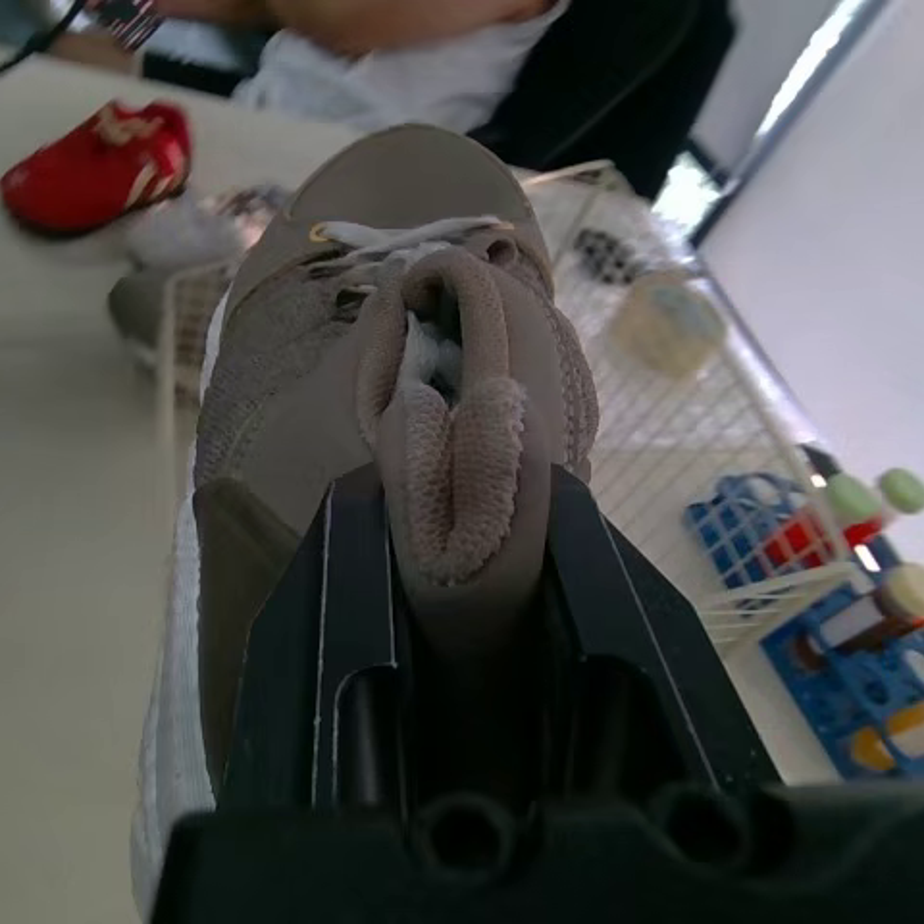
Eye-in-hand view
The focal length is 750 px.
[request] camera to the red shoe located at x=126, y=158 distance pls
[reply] 56.0 centimetres
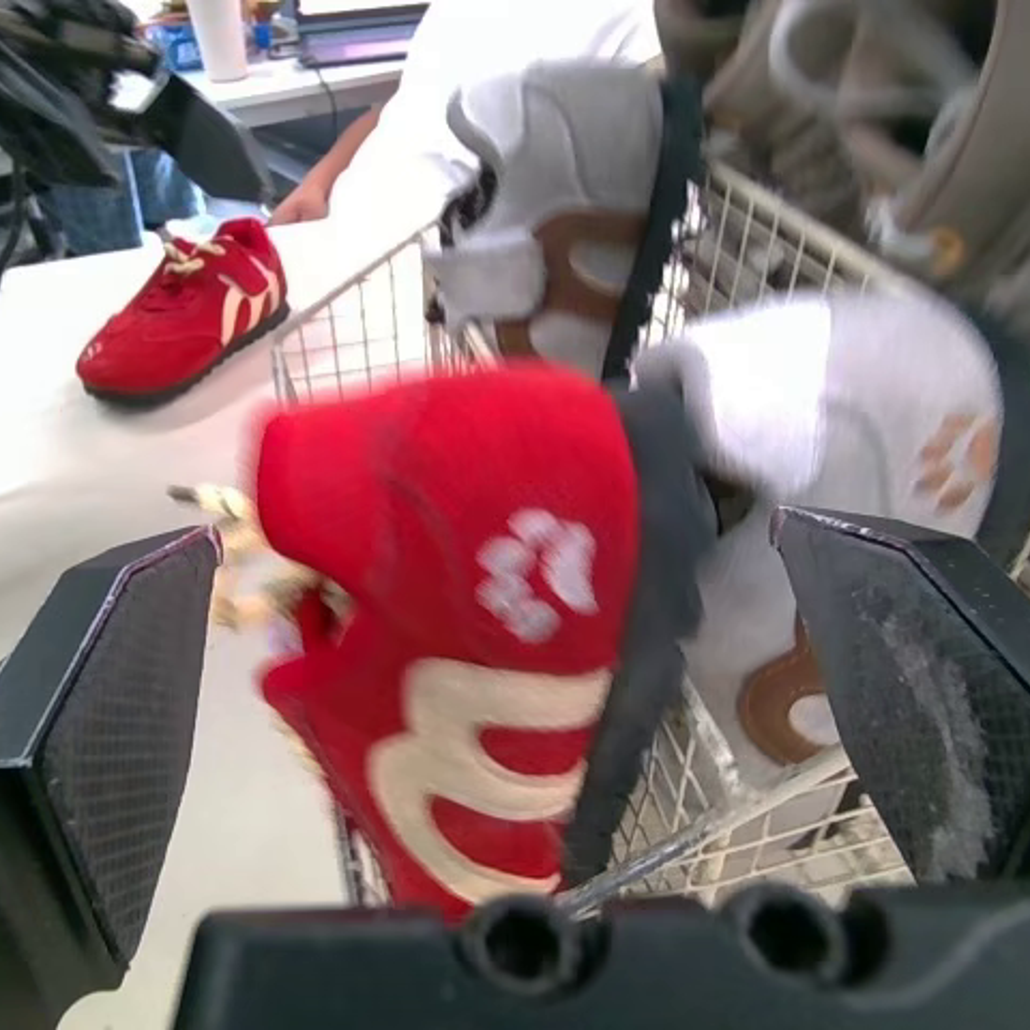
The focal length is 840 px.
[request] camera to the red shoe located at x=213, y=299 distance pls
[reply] 52.3 centimetres
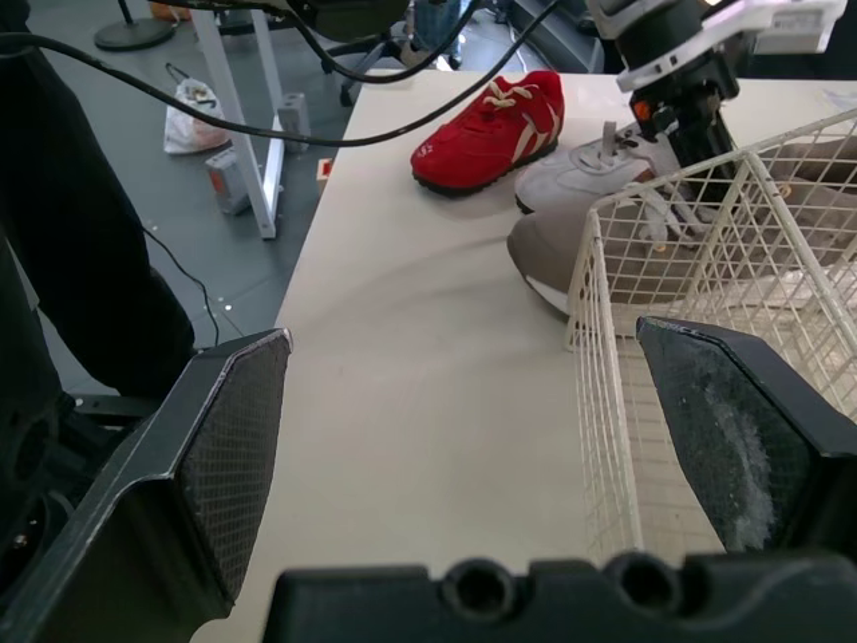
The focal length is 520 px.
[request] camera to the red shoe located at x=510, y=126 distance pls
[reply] 44.0 centimetres
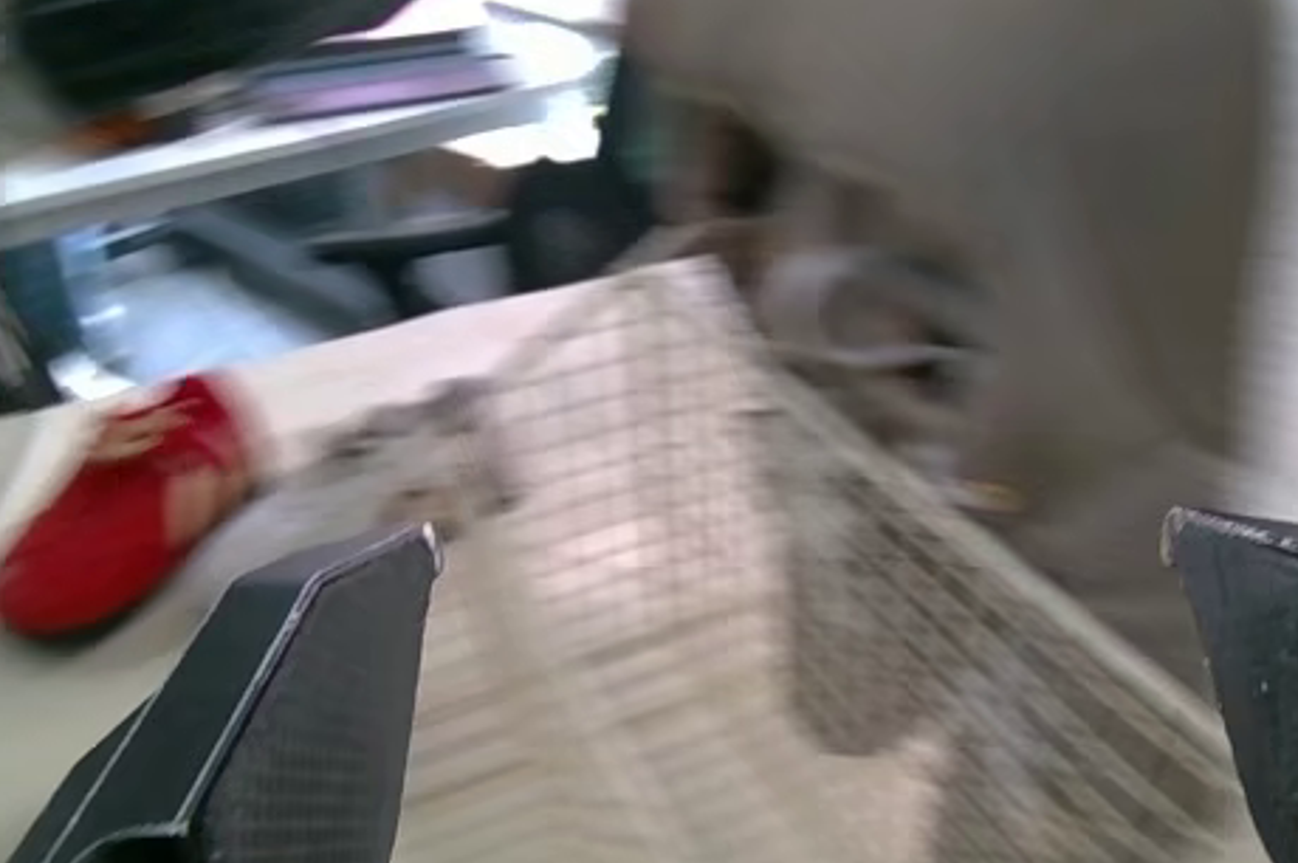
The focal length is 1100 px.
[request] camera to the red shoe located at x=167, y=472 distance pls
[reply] 51.3 centimetres
